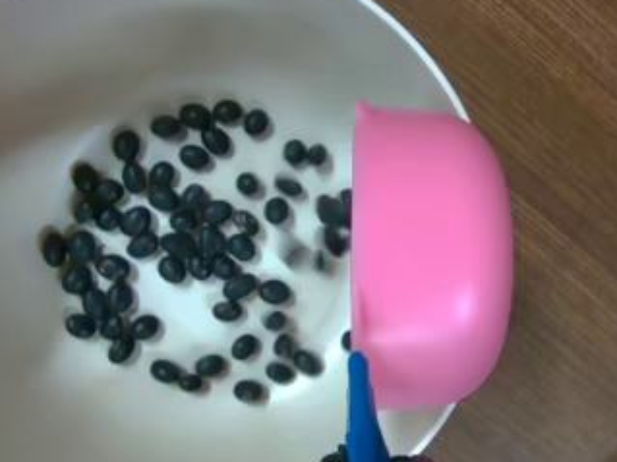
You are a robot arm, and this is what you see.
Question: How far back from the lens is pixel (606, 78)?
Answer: 281 mm

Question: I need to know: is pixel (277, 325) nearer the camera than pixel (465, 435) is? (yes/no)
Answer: yes

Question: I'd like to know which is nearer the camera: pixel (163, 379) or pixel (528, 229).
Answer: pixel (163, 379)

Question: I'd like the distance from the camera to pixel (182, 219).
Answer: 231 mm

